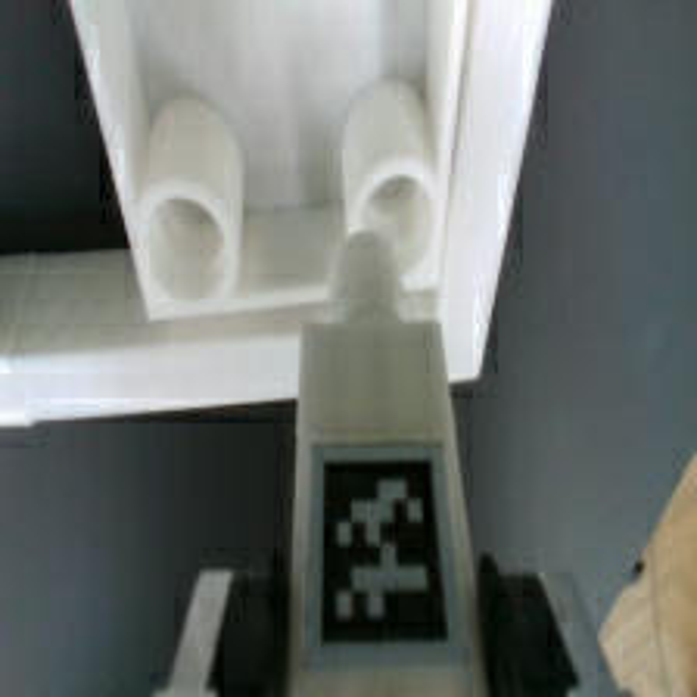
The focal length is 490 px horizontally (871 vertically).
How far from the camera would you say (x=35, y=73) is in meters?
0.160

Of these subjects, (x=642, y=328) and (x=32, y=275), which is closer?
(x=32, y=275)

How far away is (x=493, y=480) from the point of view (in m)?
0.280

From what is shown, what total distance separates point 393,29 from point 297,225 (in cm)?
5.3

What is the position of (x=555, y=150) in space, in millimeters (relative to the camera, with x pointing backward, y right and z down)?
(-189, 77, -41)

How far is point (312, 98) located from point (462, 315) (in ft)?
0.227

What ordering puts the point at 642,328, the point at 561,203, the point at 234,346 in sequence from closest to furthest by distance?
the point at 234,346 < the point at 561,203 < the point at 642,328

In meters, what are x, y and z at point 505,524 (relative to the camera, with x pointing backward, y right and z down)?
(-0.301, 0.093, 0.062)

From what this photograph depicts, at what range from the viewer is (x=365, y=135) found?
0.542 ft

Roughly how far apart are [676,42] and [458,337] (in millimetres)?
96

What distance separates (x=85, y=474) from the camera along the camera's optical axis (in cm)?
24.9

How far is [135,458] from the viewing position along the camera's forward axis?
246 mm

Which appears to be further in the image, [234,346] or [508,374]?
[508,374]

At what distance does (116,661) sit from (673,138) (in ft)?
1.180

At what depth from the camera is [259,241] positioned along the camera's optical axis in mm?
181

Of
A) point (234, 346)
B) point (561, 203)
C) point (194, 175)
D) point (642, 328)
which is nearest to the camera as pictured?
point (194, 175)

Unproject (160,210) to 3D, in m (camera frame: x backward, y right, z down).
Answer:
(-0.161, -0.063, -0.024)

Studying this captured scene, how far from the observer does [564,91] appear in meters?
0.179

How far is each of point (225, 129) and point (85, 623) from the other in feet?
0.780

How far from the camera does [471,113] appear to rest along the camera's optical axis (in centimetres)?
14.7

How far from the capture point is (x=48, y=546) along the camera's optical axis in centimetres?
27.2

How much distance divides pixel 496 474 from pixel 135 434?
19.1 cm

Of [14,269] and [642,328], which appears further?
[642,328]
